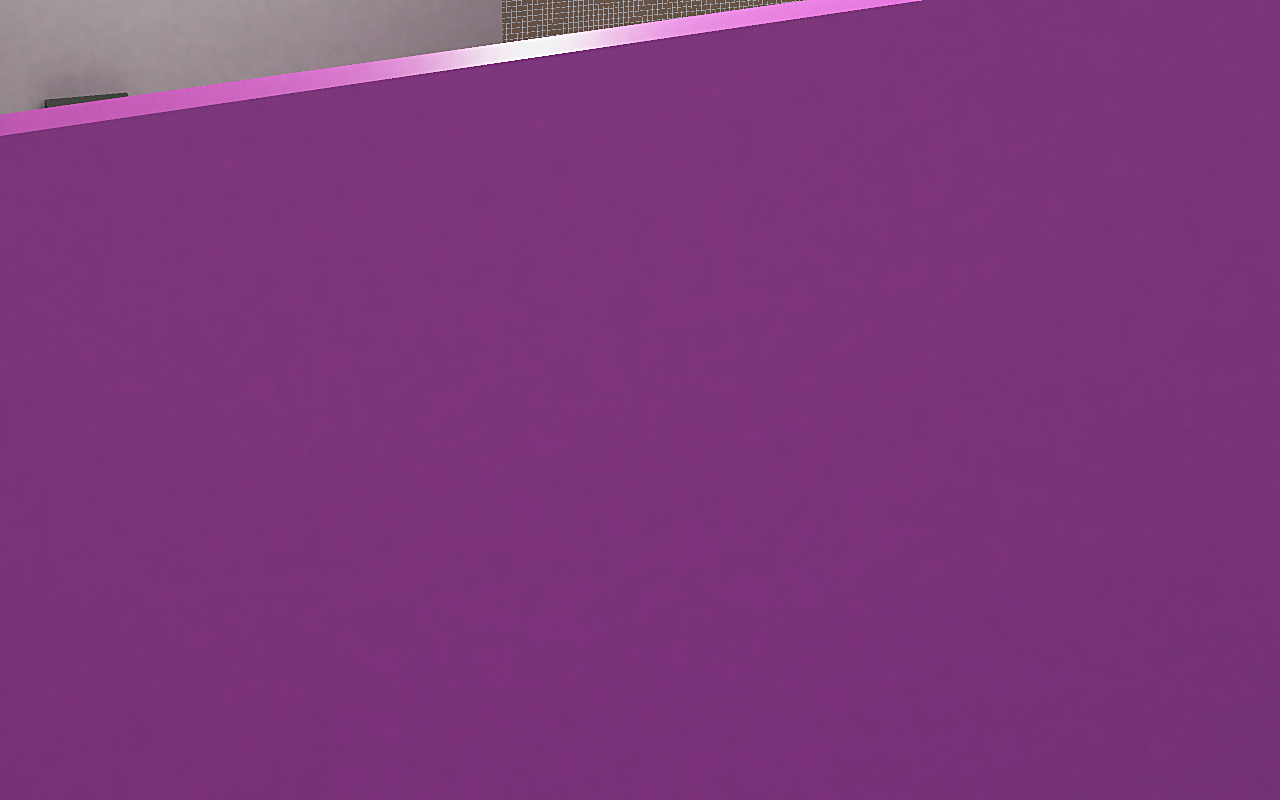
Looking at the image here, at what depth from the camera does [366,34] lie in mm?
1395

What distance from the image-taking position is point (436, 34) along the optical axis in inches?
55.68

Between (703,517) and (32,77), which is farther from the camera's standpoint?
(32,77)

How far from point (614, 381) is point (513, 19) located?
4.242 meters

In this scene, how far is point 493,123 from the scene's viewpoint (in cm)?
62.4

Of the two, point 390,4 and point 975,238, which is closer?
point 975,238

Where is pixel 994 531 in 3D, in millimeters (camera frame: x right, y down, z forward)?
(150, 56, 828)

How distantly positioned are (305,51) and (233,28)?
0.053 m

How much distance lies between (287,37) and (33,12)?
0.563 feet

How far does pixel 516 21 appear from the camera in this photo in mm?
4822

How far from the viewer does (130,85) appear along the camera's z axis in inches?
53.10

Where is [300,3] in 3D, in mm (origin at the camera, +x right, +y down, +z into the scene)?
(-237, -277, 1369)

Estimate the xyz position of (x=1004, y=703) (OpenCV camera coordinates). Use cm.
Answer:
(16.3, 13.6, 87.6)

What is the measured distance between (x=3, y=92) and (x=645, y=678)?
0.779 meters

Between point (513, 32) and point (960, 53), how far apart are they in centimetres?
420.7

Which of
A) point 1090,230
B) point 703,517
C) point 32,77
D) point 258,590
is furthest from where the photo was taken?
point 32,77

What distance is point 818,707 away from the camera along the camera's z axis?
2.658 ft

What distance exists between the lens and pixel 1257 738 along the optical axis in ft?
3.273

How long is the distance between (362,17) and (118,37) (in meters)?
0.170

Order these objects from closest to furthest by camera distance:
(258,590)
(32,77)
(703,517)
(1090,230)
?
(258,590)
(703,517)
(1090,230)
(32,77)

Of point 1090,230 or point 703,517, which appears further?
point 1090,230

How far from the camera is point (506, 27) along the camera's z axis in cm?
481.8

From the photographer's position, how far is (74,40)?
4.340ft
